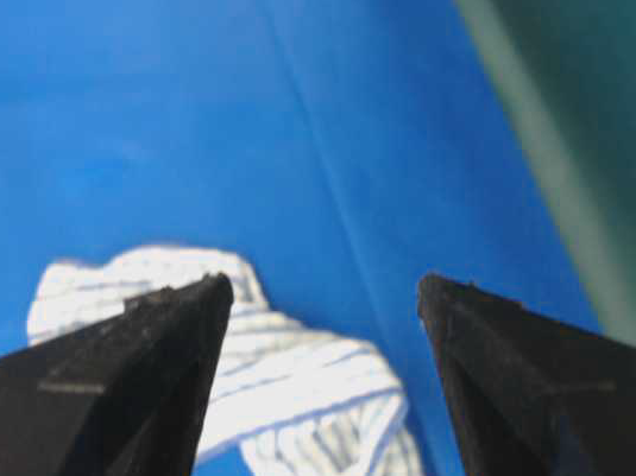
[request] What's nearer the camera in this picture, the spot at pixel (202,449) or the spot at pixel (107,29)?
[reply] the spot at pixel (202,449)
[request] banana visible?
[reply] no
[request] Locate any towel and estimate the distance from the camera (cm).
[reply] (297,400), 45.9cm
